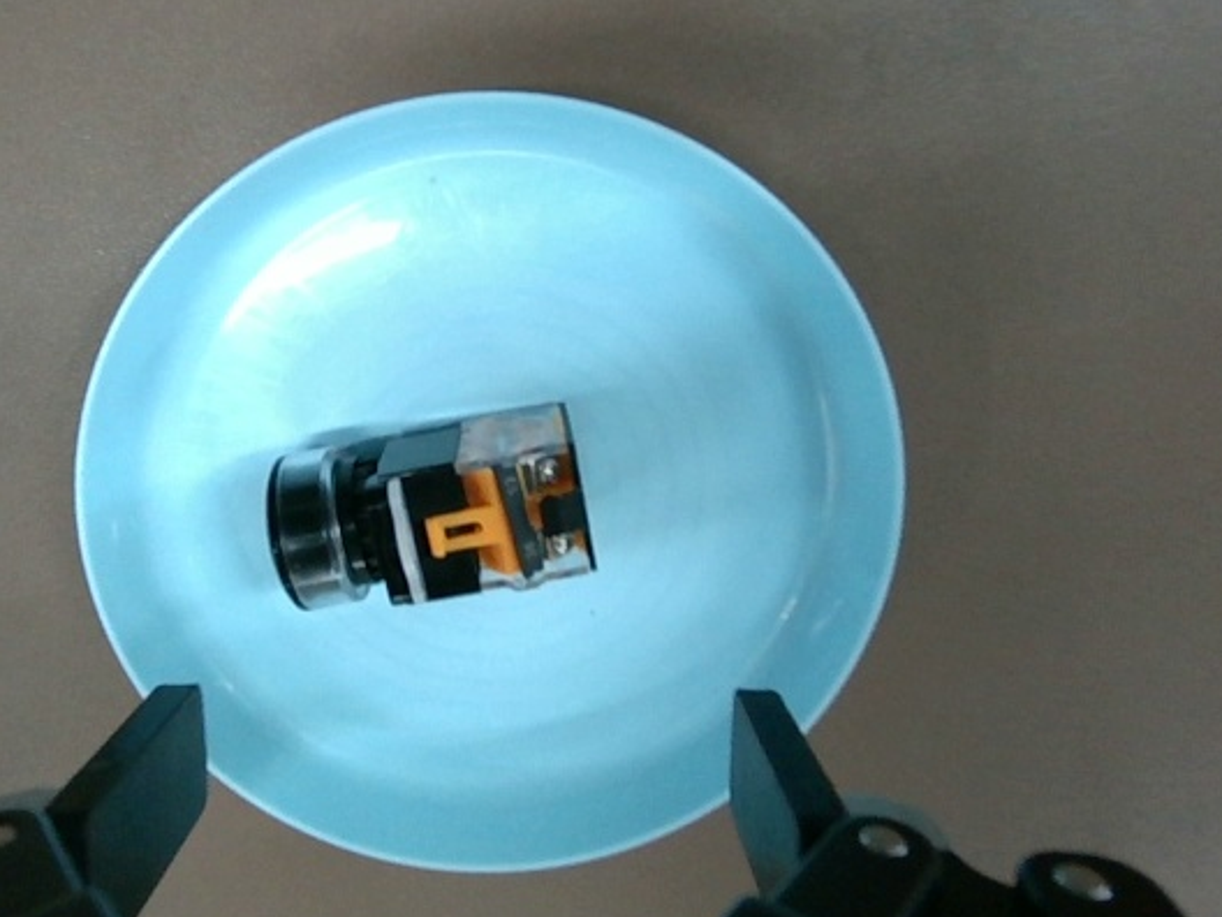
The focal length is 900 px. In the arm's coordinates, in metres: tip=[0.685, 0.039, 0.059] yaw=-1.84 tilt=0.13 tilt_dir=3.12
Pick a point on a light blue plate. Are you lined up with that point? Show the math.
Light blue plate: pixel (440, 255)
Spot straight below the gripper: (474, 601)
Offset right in the picture ≈ -0.005 m
Offset up in the picture ≈ 0.085 m
Picture right, in the arm's axes = (cos(yaw), sin(yaw)) = (cos(-1.84), sin(-1.84)) = (-0.266, -0.964)
Picture up, in the arm's axes = (-sin(yaw), cos(yaw)) = (0.964, -0.266)
Move = offset right × picture right + offset up × picture up = -0.005 × (-0.266, -0.964) + 0.085 × (0.964, -0.266) = (0.083, -0.018) m
Target = tip + move = (0.685, 0.039) + (0.083, -0.018) = (0.768, 0.021) m
Distance to move = √(0.083² + (-0.018)²) = 0.085 m
Lined up (within 0.02 m)? 0.085 ≥ 0.02, so no
